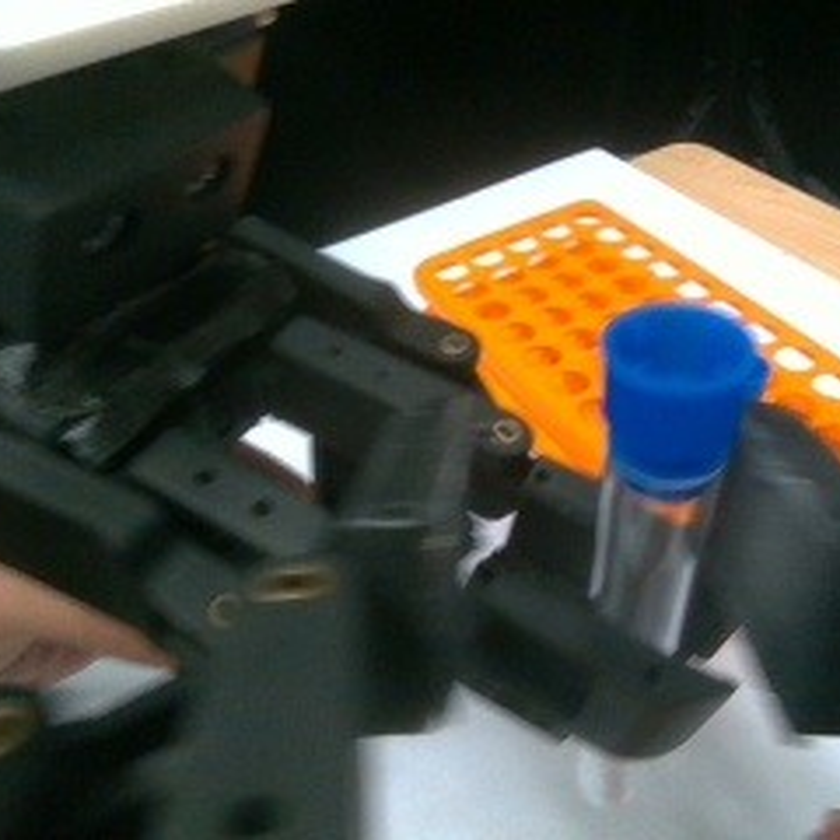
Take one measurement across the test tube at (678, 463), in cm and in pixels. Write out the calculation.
Real span ≈ 4.1 cm
Edge pixels: (670, 653), (686, 306)
Span in pixels = √((686 − 670)² + (653 − 306)²) = 347 px
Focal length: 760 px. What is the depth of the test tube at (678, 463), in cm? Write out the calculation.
Distance = focal length × real span / span in pixels = 760 × 4.1 / 347 = 9.0 cm
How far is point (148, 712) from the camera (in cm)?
7.5
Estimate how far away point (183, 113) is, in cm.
9.0
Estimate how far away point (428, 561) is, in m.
0.082
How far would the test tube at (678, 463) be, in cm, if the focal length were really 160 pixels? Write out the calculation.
Distance = focal length × real span / span in pixels = 160 × 4.1 / 347 = 1.9 cm
